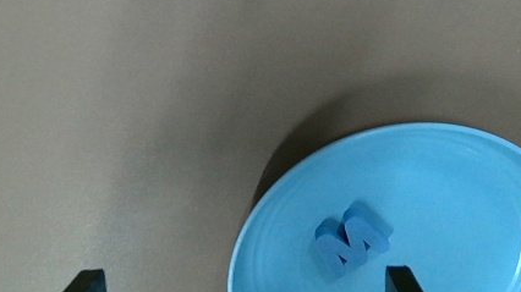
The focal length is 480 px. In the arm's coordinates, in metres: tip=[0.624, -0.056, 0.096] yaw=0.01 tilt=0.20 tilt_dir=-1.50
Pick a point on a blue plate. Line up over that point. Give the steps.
Blue plate: at (472, 197)
Where the gripper would land: (254, 151)
Gap right in the image ≈ 0.124 m
Gap up in the image ≈ -0.030 m
Image right, in the arm's axes = (cos(yaw), sin(yaw)) = (cos(0.01), sin(0.01)) = (1.000, 0.010)
Image up, in the arm's axes = (-sin(yaw), cos(yaw)) = (-0.010, 1.000)
Move = gap right × image right + gap up × image up = 0.124 × (1.000, 0.010) + (-0.030) × (-0.010, 1.000) = (0.124, -0.029) m
Target = tip + move = (0.624, -0.056) + (0.124, -0.029) = (0.748, -0.085) m
Length of the move = √(0.124² + (-0.029)²) = 0.127 m
Lined up before moving (within 0.02 m)? 0.127 ≥ 0.02, so no
